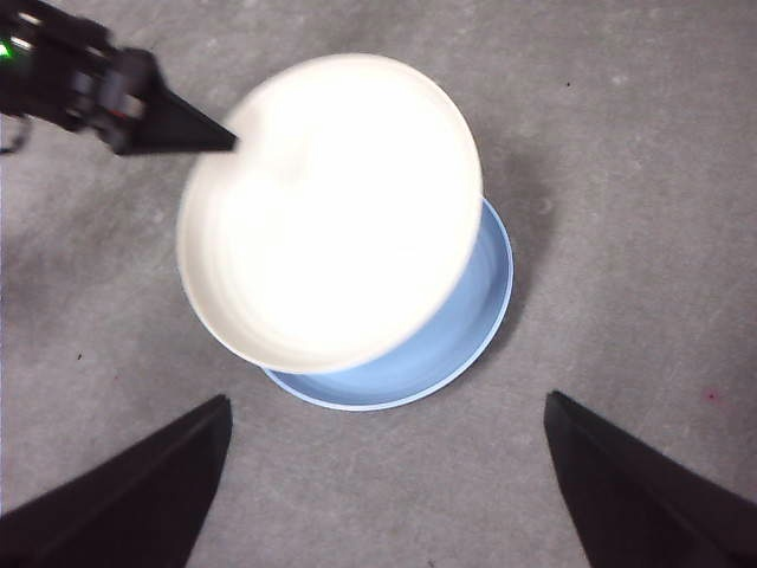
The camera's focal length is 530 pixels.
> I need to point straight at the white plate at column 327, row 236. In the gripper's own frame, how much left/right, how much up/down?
left by 4.0 cm, then down by 2.4 cm
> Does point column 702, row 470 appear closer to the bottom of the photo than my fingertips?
yes
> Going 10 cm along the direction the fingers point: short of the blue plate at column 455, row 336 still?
yes
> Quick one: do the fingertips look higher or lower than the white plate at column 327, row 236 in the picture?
lower
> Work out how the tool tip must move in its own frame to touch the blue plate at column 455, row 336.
right by 4.6 cm, then down by 9.3 cm, then forward by 21.9 cm
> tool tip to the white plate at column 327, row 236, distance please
23.1 cm
